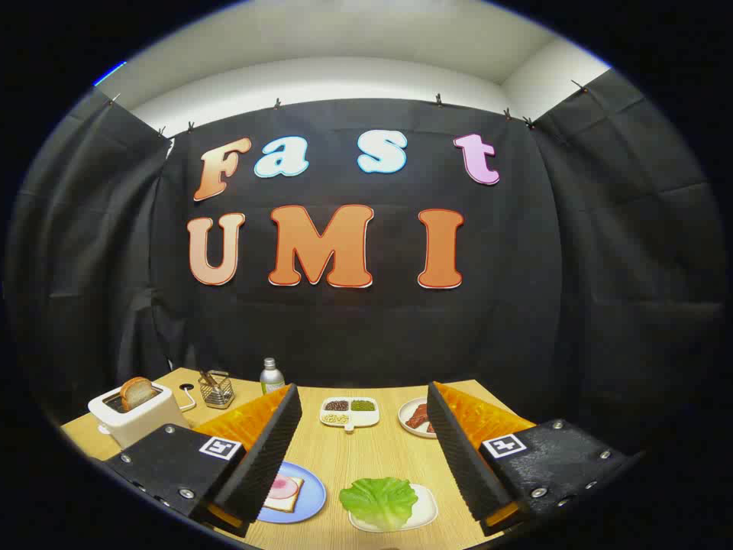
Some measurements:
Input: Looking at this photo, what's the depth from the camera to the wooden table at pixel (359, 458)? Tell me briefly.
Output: About 39 centimeters.
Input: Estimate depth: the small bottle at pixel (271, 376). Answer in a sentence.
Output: That's 54 centimeters.
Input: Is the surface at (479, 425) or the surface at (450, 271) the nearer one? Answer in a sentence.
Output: The surface at (479, 425) is in front.
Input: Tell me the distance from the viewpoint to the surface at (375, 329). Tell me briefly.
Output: Estimated at 85 centimeters.
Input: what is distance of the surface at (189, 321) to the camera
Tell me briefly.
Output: Approximately 92 centimeters.
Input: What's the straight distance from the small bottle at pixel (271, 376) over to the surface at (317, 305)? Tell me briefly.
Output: About 36 centimeters apart.
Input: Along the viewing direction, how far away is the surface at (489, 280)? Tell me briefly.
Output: Roughly 84 centimeters.
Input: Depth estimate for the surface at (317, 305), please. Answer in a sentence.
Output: It's about 86 centimeters away.
